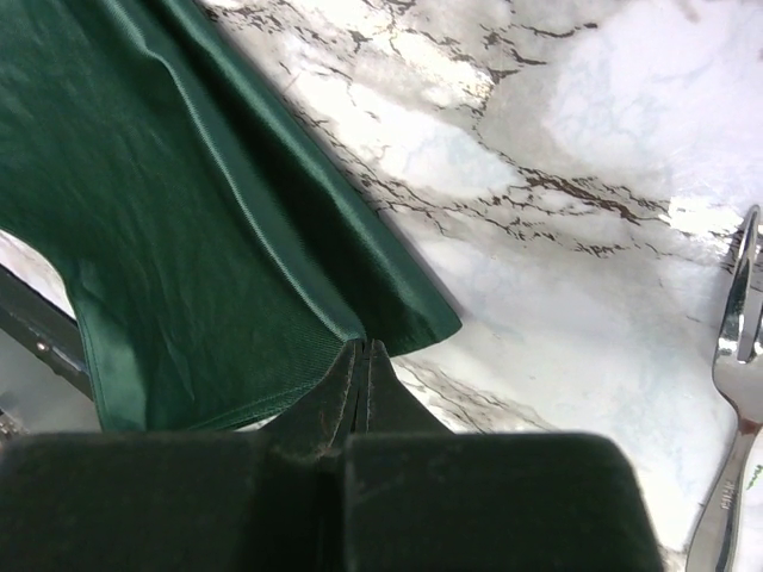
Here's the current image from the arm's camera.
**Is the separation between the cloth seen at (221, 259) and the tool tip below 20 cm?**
Yes

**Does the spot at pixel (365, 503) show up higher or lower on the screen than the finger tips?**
Lower

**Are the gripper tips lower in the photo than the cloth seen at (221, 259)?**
Yes

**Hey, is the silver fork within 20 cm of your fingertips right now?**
Yes

